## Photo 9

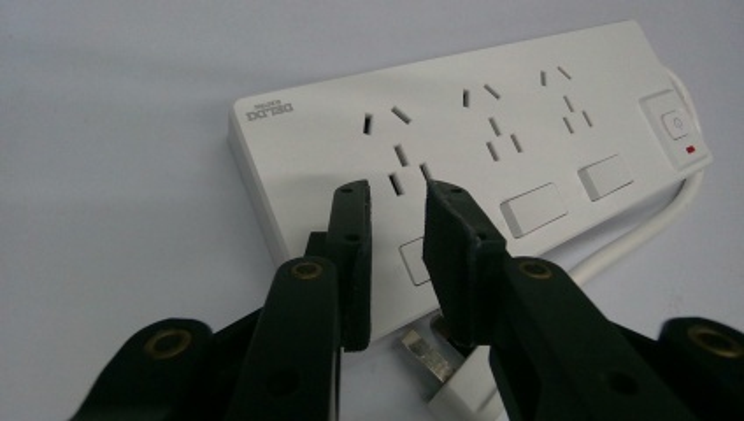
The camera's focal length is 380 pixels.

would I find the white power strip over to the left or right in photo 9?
Right
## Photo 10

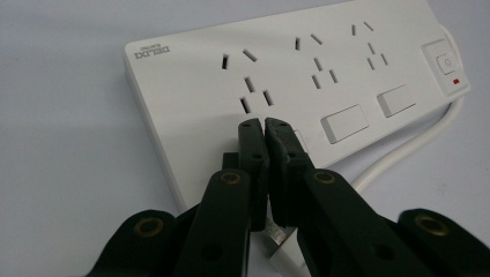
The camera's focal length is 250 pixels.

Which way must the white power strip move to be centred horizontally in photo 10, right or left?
Left
